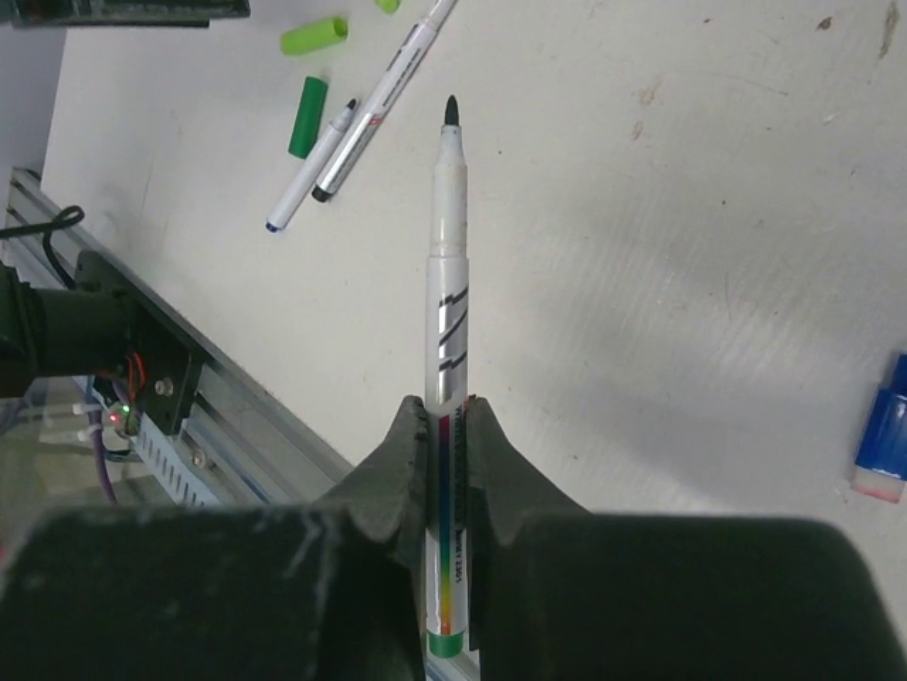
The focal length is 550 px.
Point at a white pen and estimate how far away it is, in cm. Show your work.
Pixel: (291, 199)
Edge pixels: (271, 232), (355, 100)
Apparent size = √((355 - 271)² + (232 - 100)²) = 156 px
Real size ≈ 8.7 cm
Depth = focal length × real size / apparent size = 550 × 8.7 / 156 = 30.7 cm
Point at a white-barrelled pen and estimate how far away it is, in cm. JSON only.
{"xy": [448, 266], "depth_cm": 12.4}
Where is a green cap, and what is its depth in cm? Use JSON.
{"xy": [313, 36], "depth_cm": 28.8}
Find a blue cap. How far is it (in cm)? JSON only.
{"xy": [880, 475], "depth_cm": 14.9}
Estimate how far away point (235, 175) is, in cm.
34.3
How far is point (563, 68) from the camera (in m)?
0.22
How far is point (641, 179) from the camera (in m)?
0.20
